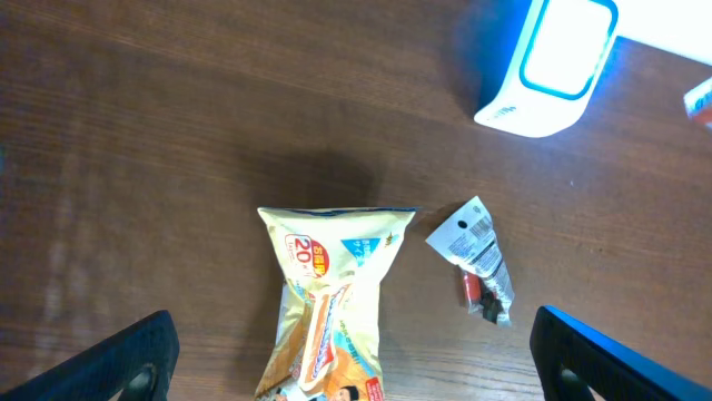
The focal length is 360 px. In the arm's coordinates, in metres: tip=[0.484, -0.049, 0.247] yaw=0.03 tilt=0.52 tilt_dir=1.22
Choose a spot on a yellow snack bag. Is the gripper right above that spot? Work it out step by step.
Yellow snack bag: pixel (337, 244)
Where the gripper would land: (305, 251)
Offset right in the picture: about 0.026 m
Offset up in the picture: about 0.004 m
Picture right, in the arm's axes = (cos(yaw), sin(yaw)) = (cos(0.03), sin(0.03)) = (1.000, 0.030)
Picture up, in the arm's axes = (-sin(yaw), cos(yaw)) = (-0.030, 1.000)
Move = offset right * picture right + offset up * picture up = 0.026 * (1.000, 0.030) + 0.004 * (-0.030, 1.000) = (0.026, 0.005) m
Goal = tip + move = (0.484, -0.049) + (0.026, 0.005) = (0.510, -0.044) m
Distance to move = sqrt(0.026^2 + 0.005^2) = 0.026 m
Lined up (within 0.02 m)? 0.026 >= 0.02, so no
